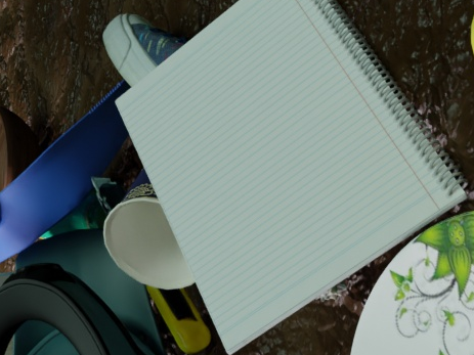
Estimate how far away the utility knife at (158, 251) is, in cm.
79.1
